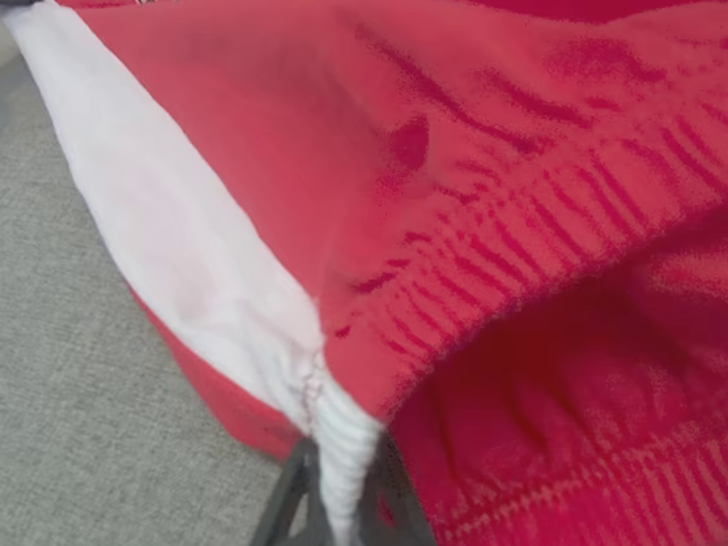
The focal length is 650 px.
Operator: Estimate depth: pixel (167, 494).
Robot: About 11.4 centimetres
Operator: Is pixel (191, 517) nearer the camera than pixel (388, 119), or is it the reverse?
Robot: Pixel (191, 517)
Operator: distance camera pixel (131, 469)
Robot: About 12.1 centimetres
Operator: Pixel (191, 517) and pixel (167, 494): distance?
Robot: About 0.8 centimetres
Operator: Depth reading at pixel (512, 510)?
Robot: About 9.3 centimetres
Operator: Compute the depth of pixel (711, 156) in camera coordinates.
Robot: About 9.7 centimetres
